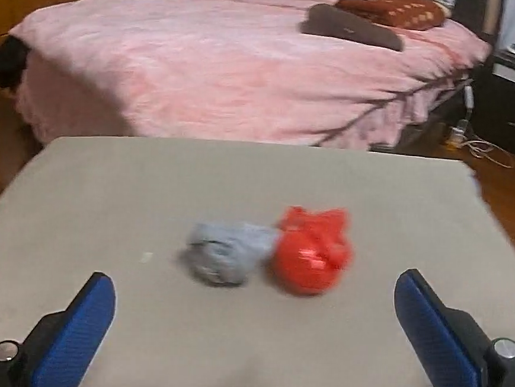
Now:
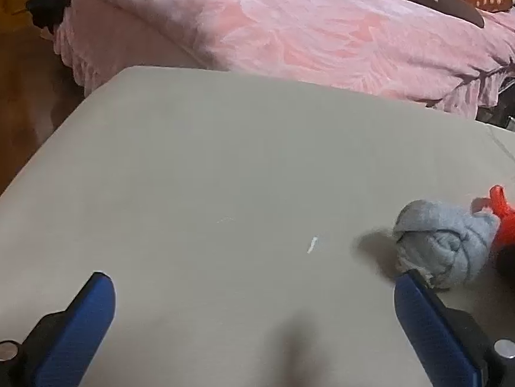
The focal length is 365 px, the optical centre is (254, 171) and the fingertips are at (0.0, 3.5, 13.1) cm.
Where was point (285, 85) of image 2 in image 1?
[177, 141]
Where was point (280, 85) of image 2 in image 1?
[173, 142]
